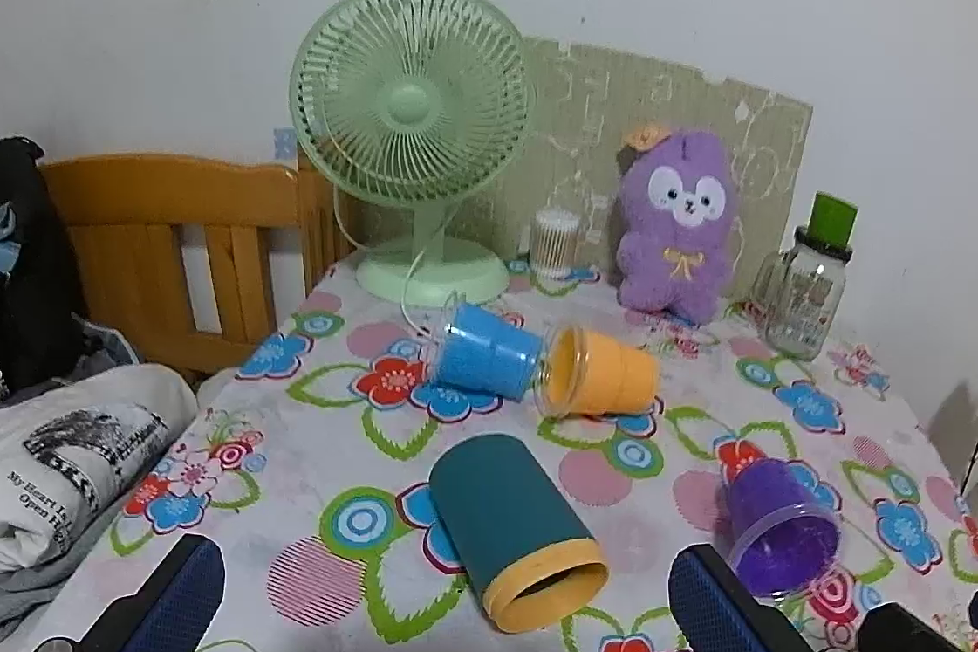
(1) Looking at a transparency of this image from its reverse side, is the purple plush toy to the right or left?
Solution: Left
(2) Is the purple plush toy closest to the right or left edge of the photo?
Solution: Right
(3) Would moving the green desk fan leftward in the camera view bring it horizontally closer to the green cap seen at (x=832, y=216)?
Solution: No
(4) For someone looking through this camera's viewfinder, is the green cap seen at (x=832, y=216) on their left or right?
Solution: Right
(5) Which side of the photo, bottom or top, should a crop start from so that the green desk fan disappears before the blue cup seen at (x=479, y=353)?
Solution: Top
